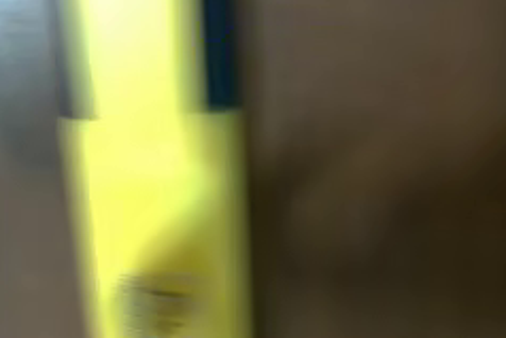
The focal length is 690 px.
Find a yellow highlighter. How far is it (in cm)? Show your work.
Location: (149, 128)
Edge pixels: (73, 208), (243, 197)
Span in the image = sqrt((243 - 73)**2 + (208 - 197)**2) = 170 px
Actual span ~ 2.7 cm
Depth = focal length * actual span / span in the image = 690 * 2.7 / 170 = 11.0 cm
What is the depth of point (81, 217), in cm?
11.0
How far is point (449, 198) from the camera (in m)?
0.113
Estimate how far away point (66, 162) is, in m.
0.118
